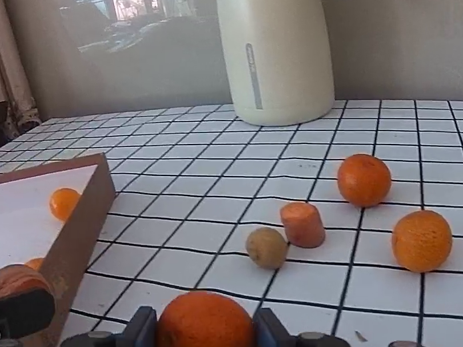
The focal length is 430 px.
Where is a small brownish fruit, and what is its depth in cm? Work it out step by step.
Pixel: (266, 247)
Opposite edges: (247, 238), (286, 257)
Apparent span = √((286 - 247)² + (257 - 238)²) = 43 px
Actual span ≈ 2.8 cm
Depth = focal length · actual span / apparent span = 430 · 2.8 / 43 = 28.0 cm
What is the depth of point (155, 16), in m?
0.638
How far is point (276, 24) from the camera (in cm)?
44.1
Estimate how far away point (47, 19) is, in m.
0.722
